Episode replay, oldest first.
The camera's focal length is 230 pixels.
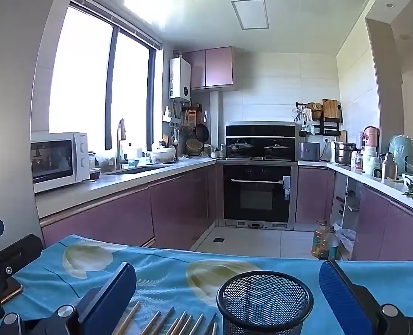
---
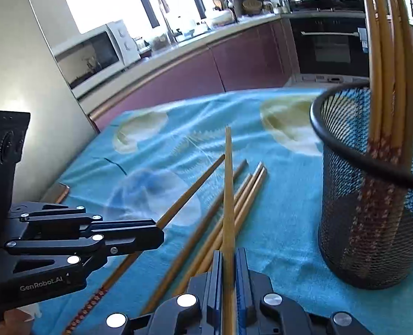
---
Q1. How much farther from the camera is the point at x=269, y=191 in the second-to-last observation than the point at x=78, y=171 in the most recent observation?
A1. 2.01 metres.

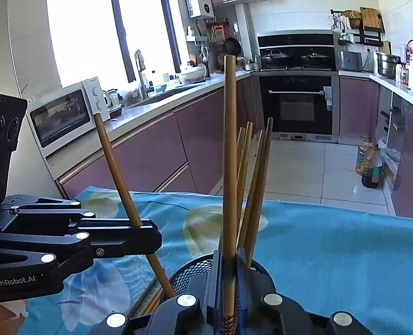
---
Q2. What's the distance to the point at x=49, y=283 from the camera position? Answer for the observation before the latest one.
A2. 0.08 metres.

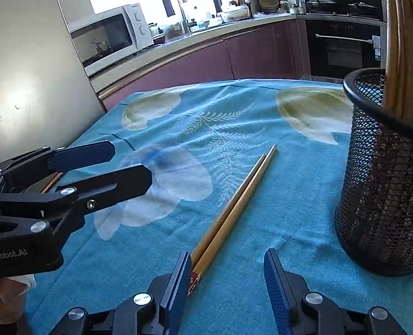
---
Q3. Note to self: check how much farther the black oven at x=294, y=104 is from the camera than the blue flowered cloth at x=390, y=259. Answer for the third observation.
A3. 1.96 metres.

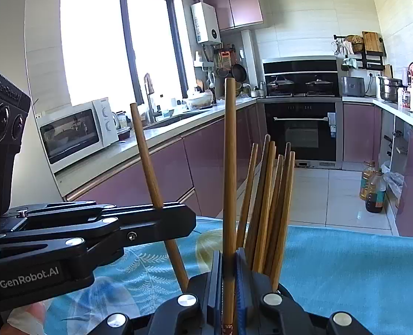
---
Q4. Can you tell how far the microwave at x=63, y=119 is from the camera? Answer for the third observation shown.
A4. 0.83 metres.

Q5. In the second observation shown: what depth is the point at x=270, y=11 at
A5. 2.05 metres.

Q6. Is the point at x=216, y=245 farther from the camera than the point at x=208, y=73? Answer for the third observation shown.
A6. No.

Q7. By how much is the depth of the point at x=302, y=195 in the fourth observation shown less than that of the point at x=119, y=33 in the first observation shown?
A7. 1.69 metres.

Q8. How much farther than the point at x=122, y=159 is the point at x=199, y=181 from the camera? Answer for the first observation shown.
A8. 0.41 metres.

